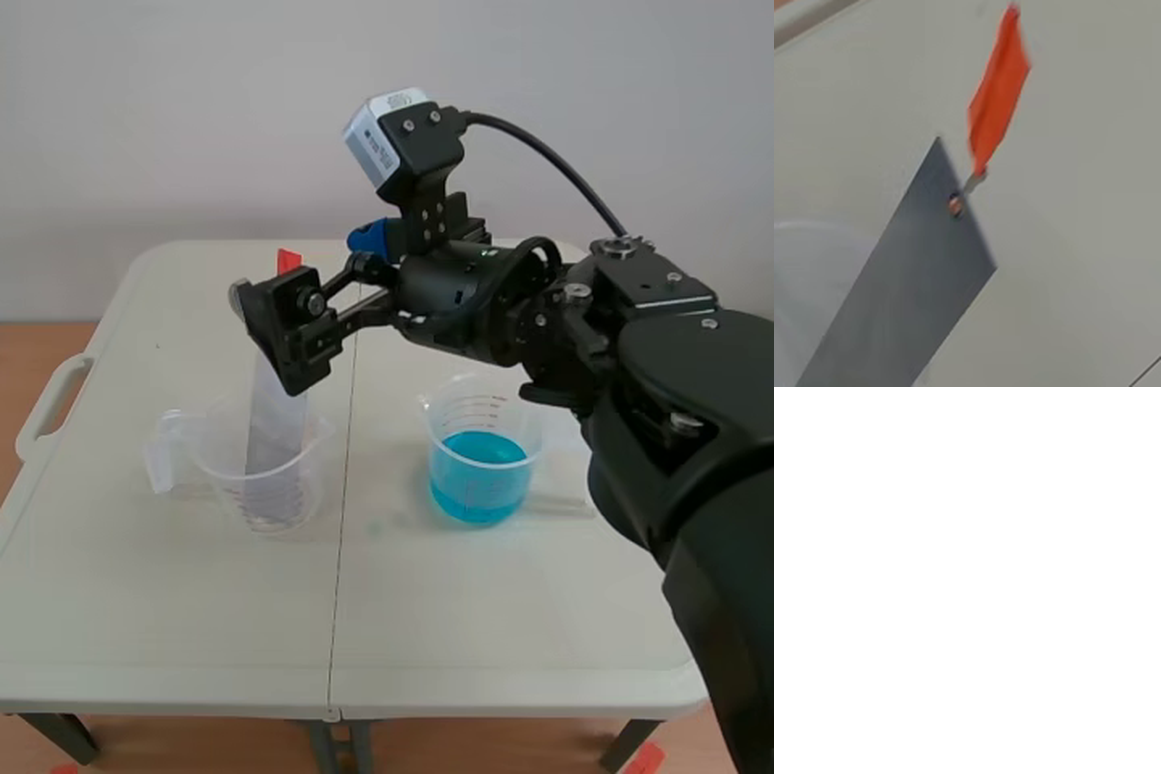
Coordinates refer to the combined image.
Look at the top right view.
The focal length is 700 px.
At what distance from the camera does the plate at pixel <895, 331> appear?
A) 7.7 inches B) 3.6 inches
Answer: A
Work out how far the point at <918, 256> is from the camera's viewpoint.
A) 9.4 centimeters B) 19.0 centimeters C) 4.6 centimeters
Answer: B
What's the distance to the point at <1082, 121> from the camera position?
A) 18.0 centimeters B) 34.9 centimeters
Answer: B
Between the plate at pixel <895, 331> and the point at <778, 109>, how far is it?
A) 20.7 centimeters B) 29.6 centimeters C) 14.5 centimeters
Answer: A
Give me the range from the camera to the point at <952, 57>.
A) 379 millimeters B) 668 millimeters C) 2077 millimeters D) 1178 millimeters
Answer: A
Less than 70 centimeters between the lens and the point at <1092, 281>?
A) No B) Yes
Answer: B
